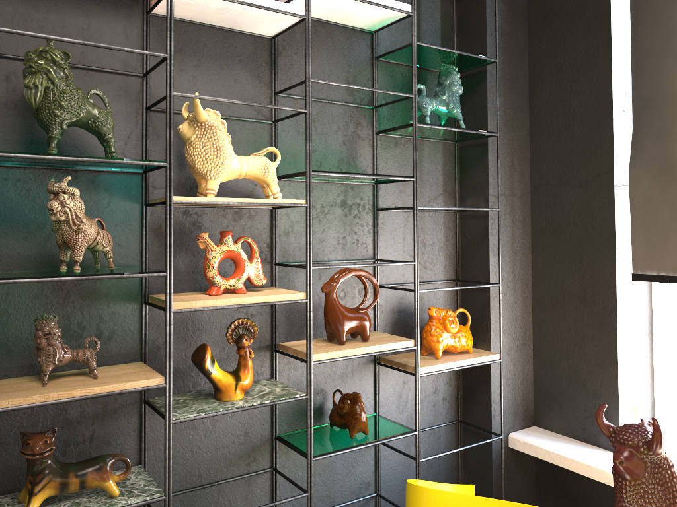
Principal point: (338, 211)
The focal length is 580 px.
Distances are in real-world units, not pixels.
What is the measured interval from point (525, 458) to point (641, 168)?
1461 mm

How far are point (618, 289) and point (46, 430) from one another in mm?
2247

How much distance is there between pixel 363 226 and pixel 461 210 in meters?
0.56

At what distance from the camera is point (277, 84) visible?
231 cm

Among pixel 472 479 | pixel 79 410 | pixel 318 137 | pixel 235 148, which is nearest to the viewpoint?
pixel 79 410

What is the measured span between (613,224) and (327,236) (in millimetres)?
1230

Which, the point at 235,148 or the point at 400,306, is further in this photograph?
the point at 400,306

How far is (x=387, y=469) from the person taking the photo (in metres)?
2.57

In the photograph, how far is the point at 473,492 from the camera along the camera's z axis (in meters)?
1.75

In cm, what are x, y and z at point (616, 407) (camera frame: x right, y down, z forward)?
(118, 84, 249)

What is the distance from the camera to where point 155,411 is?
6.20 feet

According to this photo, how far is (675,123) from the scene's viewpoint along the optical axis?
2306 millimetres

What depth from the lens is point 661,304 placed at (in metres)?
2.62

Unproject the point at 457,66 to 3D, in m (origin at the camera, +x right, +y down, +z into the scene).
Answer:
(0.55, -0.68, 2.73)

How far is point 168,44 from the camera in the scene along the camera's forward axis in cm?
181

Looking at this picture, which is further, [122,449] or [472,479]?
[472,479]

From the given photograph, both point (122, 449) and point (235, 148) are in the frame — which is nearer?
point (122, 449)

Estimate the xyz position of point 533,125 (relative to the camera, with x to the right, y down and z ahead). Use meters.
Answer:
(0.96, -0.42, 2.87)

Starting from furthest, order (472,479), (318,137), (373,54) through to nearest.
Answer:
(472,479)
(373,54)
(318,137)

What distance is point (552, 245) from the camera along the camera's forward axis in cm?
277

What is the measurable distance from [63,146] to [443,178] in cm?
167

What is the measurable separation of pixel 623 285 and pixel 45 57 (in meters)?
2.37

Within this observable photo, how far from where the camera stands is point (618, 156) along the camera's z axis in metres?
2.53
